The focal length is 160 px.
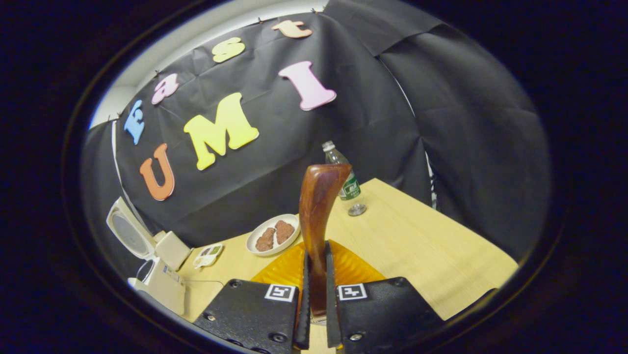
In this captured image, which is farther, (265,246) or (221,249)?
(221,249)

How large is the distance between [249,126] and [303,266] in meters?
0.67

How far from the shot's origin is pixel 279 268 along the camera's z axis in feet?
0.29

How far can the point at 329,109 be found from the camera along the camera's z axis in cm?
62.2

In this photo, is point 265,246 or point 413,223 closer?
point 413,223

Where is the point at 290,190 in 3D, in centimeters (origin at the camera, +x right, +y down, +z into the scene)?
(-10.1, 4.7, 67.2)

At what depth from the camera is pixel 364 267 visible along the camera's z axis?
0.08 m

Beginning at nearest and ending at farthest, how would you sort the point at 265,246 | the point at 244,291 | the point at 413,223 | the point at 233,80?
1. the point at 244,291
2. the point at 413,223
3. the point at 265,246
4. the point at 233,80

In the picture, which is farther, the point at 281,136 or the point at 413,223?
the point at 281,136

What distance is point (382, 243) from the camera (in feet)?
0.87

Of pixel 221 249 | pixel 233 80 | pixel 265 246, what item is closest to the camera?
pixel 265 246

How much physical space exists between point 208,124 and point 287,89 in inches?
16.10

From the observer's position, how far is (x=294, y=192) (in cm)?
67.7

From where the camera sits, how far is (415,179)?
29.48 inches

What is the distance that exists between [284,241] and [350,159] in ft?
1.57

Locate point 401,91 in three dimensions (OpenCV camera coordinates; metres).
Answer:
(0.447, -0.517, 0.590)

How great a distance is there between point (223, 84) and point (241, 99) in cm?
16.0

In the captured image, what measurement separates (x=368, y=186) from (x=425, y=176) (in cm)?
49.6

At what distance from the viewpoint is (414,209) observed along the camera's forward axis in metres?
0.31

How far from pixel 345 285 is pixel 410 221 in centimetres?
29.4

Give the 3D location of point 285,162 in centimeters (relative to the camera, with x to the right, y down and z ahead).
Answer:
(-12.0, -8.4, 64.3)

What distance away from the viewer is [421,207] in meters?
0.30

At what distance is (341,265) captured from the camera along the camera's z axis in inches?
3.55
